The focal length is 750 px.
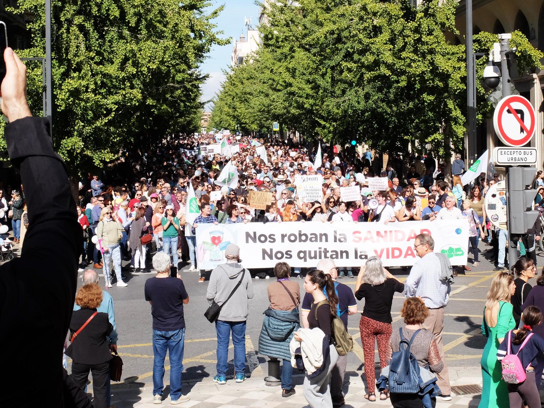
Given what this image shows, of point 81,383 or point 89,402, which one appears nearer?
point 89,402

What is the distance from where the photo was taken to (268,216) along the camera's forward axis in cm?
1850

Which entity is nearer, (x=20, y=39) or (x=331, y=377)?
(x=331, y=377)

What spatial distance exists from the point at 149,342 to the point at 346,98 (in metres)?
23.1

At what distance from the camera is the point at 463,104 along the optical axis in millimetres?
25330

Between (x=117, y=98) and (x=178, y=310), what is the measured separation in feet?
53.8

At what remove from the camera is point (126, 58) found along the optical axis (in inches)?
1002

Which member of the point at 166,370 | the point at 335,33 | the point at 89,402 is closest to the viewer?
the point at 89,402

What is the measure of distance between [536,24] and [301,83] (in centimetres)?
1637

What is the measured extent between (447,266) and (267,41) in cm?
4458

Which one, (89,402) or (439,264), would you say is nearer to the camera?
(89,402)

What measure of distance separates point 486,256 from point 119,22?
572 inches

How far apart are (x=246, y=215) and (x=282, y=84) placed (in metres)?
29.6

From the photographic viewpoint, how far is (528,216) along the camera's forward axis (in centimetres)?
931

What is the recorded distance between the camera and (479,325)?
1266 cm

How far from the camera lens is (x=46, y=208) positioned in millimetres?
1739

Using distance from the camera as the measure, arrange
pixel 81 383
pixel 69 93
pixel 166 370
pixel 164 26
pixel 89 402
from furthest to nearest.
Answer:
pixel 164 26, pixel 69 93, pixel 166 370, pixel 81 383, pixel 89 402

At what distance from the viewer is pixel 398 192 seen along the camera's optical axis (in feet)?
74.6

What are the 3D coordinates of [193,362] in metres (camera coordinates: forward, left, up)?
(11.09, 1.16, -2.36)

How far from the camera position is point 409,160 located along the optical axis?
106ft

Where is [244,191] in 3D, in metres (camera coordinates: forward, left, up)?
(25.19, 0.91, 0.43)

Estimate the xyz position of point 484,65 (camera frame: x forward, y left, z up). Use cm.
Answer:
(2422, -692, 451)

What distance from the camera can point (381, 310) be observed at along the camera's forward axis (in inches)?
360
